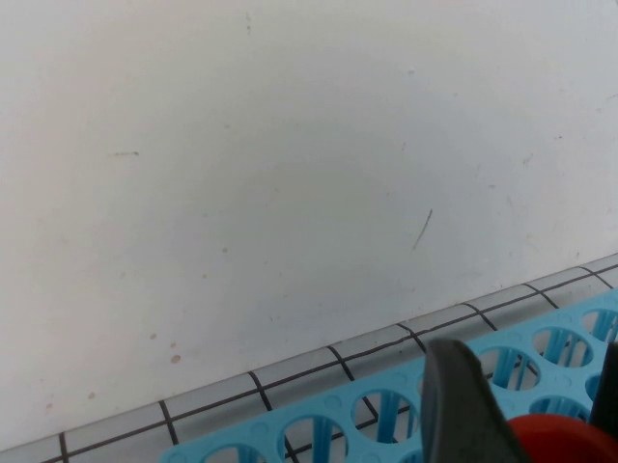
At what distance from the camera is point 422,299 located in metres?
0.353

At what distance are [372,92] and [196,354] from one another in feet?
0.502

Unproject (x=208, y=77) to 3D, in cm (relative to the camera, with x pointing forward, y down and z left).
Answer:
(22.5, -6.1, 3.9)

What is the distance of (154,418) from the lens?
29.0 cm

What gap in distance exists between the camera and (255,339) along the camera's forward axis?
307mm

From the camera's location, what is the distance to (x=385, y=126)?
0.275 m

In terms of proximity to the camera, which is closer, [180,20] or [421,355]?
[180,20]

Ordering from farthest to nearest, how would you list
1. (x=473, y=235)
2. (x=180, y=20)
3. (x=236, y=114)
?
(x=473, y=235) > (x=236, y=114) > (x=180, y=20)

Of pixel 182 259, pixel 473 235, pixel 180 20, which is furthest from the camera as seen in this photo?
pixel 473 235

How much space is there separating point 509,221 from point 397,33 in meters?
0.152

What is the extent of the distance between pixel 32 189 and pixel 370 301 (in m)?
0.187

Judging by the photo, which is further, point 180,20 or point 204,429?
point 204,429

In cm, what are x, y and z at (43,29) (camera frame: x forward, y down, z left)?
(19.2, -6.7, 8.7)

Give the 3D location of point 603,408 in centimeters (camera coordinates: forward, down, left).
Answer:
(11.4, 3.3, -5.6)

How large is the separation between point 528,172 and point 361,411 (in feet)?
0.568

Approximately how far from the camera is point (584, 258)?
412 millimetres

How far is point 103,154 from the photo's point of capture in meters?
0.222

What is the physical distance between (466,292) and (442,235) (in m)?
0.057

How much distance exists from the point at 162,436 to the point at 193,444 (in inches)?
2.82

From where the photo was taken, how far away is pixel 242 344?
0.306 meters

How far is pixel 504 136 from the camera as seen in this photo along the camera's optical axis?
31.4 cm

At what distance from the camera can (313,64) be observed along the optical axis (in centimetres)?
24.1

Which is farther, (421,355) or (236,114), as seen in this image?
(421,355)
